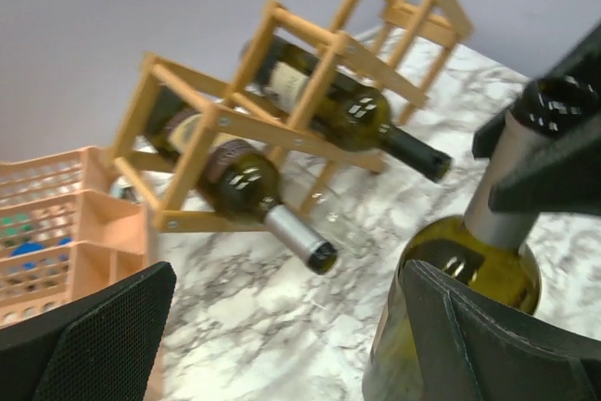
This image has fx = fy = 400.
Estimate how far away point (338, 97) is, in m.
0.426
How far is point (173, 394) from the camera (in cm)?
42.2
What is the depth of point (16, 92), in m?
0.536
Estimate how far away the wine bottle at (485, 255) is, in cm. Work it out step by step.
True size ≈ 6.1 cm
Opposite edges: (438, 220), (538, 296)
Size in the image = sqrt((538 - 438)^2 + (296 - 220)^2) = 126 px
Depth = focal length * true size / size in the image = 400 * 6.1 / 126 = 19.4 cm
